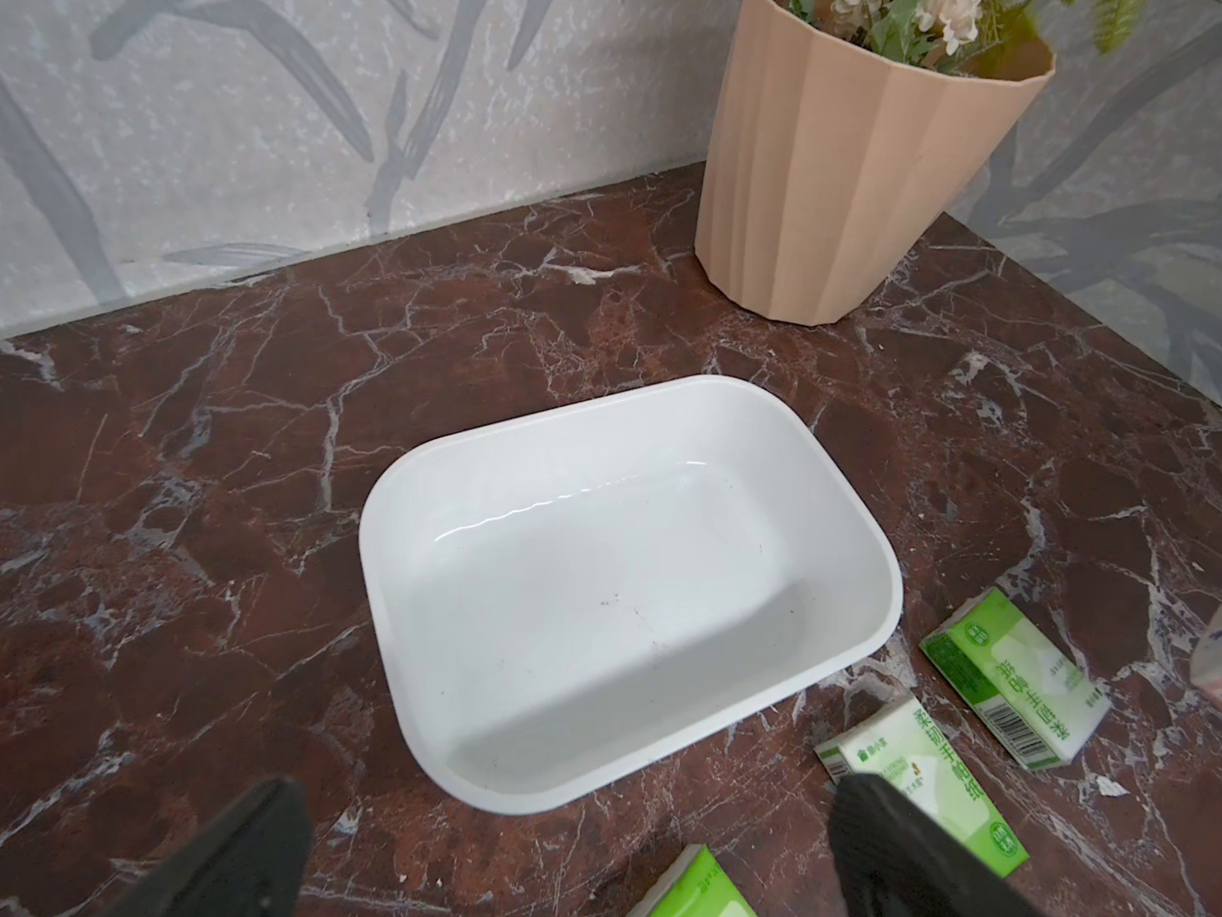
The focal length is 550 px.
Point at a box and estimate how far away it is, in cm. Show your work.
Location: (1039, 705)
Endpoints: (981, 717), (1056, 646)
Size in the image = √((1056 - 981)² + (717 - 646)²) = 103 px
Physical size ≈ 5.5 cm
Depth = focal length · physical size / size in the image = 550 · 5.5 / 103 = 29.4 cm
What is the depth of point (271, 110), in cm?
38.7
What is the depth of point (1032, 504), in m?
0.396
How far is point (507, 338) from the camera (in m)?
0.416
